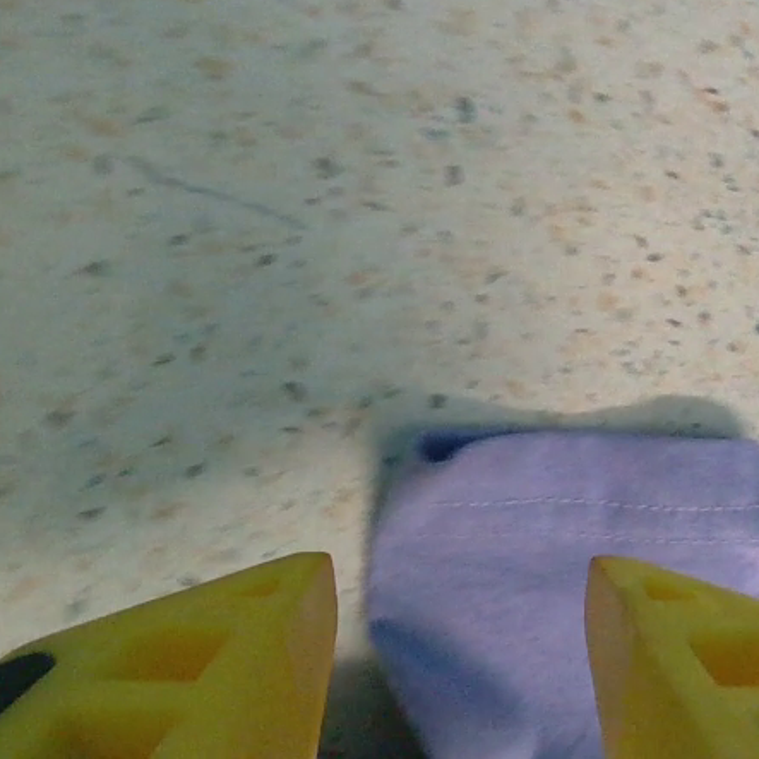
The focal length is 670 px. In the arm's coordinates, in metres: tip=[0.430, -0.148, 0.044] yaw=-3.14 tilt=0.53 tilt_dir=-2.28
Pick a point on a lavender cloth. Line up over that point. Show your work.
Lavender cloth: at (490, 531)
Going straight down, the gripper lands at: (402, 524)
Error right in the image ≈ 0.017 m
Error up in the image ≈ -0.004 m
Image right, in the arm's axes = (cos(yaw), sin(yaw)) = (cos(-3.14), sin(-3.14)) = (-1.000, -0.002)
Image up, in the arm's axes = (-sin(yaw), cos(yaw)) = (0.002, -1.000)
Move = error right × image right + error up × image up = 0.017 × (-1.000, -0.002) + (-0.004) × (0.002, -1.000) = (-0.017, 0.004) m
Goal = tip + move = (0.430, -0.148) + (-0.017, 0.004) = (0.413, -0.144) m
Distance to move = √((-0.017)² + 0.004²) = 0.017 m
Already lined up (within 0.02 m)? 0.017 < 0.02, so yes
